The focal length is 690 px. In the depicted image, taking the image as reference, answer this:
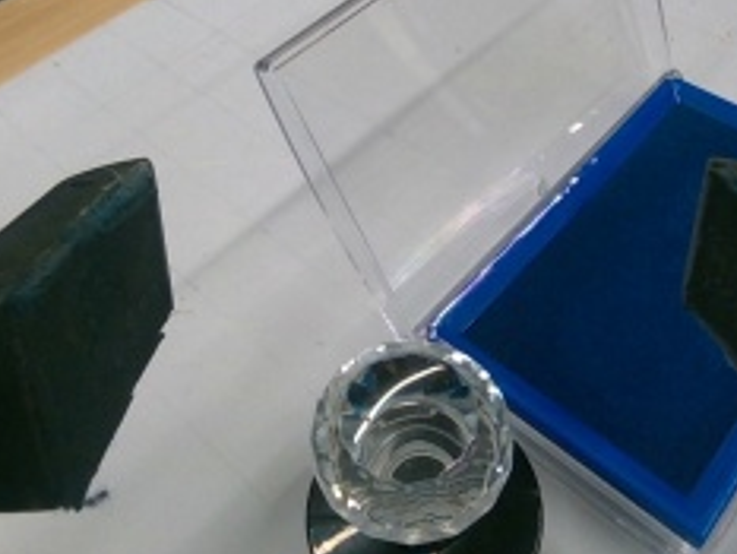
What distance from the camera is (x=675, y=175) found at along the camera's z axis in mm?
207

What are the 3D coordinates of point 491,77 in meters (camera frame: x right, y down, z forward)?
(0.035, -0.056, 0.189)

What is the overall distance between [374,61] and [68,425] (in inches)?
4.39

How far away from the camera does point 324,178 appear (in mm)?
161

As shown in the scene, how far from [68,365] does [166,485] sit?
12.0 centimetres

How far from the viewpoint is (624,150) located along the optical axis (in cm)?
21.5

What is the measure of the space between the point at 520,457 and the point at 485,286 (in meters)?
0.052

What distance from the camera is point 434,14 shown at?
167mm

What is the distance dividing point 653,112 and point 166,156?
0.175 m

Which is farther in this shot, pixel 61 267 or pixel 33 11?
pixel 33 11

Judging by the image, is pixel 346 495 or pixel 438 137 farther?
pixel 438 137

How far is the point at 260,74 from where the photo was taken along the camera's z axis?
142mm

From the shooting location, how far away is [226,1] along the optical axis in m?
0.313

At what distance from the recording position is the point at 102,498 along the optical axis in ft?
0.614

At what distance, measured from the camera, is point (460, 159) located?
0.635 ft

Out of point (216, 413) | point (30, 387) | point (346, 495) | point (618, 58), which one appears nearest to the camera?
point (30, 387)

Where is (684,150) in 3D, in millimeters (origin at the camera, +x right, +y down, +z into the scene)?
(101, -40, 213)
